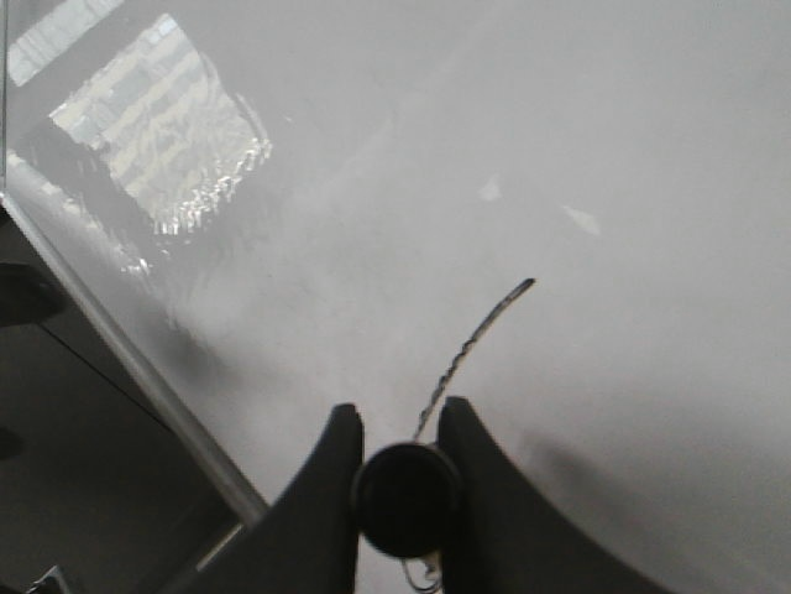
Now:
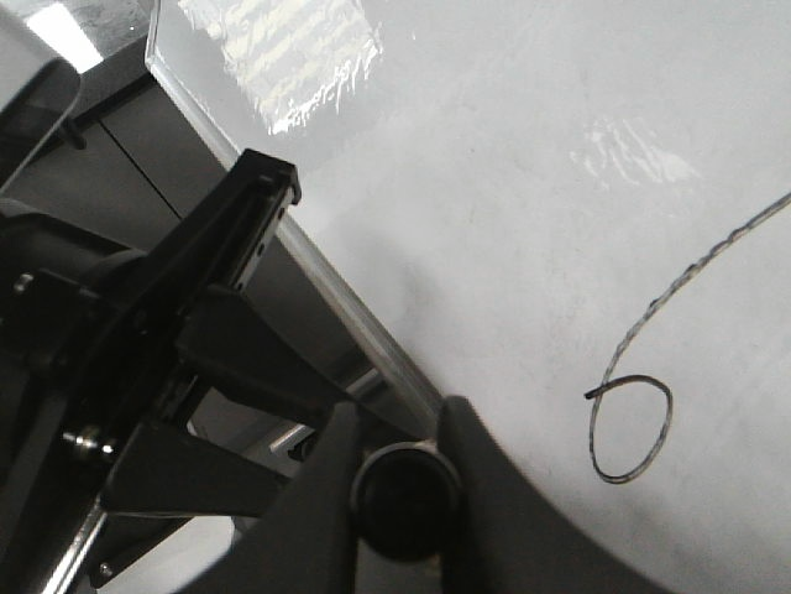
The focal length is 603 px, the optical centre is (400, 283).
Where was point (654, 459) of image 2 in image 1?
hidden
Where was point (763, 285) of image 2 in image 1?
[497, 380]
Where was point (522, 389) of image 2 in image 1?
hidden
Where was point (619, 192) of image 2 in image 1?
[384, 302]
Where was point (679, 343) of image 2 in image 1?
hidden
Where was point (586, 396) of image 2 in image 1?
hidden
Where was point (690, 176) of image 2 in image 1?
[430, 285]
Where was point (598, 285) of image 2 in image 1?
[382, 390]
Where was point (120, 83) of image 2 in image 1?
out of view
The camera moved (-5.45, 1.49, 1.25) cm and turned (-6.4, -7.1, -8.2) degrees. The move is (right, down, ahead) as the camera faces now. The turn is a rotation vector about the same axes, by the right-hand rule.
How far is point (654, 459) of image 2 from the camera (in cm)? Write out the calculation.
Same point in image 1: hidden, so can't triangulate
Depth by eye ≈ 20.6 cm
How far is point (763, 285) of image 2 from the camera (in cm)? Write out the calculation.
Same point in image 1: (497, 380)
Lens distortion: small
Corrected for the turn = (497, 380) rotated by (6.4, 7.1, 8.2) degrees = (563, 332)
Disparity in x = 563 - 763 = -200 px
Pixels from centre = 563 - 400 = 163 px
Depth = (focal length * move right - pixels from centre * move ahead) / disparity = (603 * (-5.45) - 163 * 1.25) / (-200) = (-3286.35 - 203.75) / (-200) = -3490.1 / (-200) = 17.5 cm
